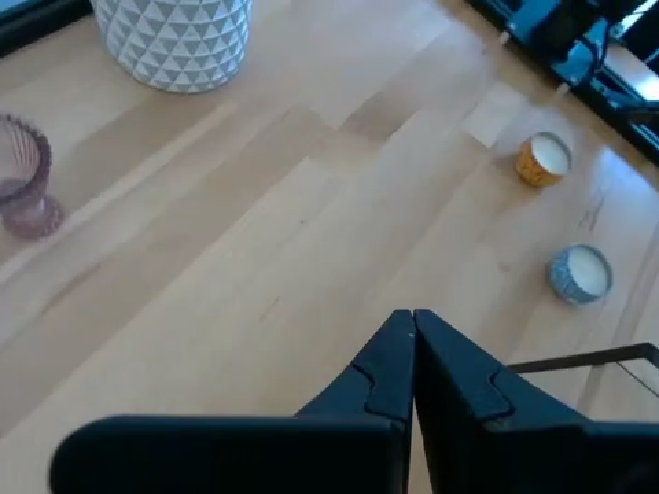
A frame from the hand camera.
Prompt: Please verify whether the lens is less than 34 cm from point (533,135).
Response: no

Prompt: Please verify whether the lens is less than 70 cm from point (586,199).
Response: yes

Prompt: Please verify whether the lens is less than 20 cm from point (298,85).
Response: no

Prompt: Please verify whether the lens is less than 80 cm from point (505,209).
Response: yes

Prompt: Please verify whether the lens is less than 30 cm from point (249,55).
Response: no

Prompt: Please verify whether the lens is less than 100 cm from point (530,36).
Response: yes

